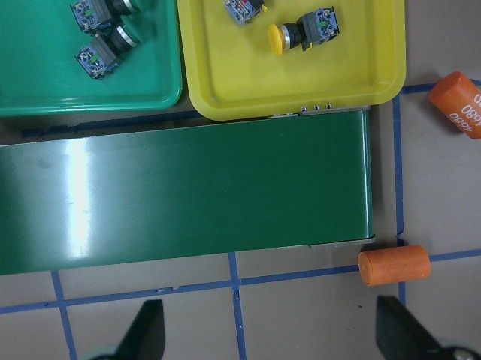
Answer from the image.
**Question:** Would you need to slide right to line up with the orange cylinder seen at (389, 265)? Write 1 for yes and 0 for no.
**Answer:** 1

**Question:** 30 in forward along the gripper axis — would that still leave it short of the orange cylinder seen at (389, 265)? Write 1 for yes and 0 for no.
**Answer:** 0

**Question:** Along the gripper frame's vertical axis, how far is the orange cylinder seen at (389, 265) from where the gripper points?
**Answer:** down by 3.3 in

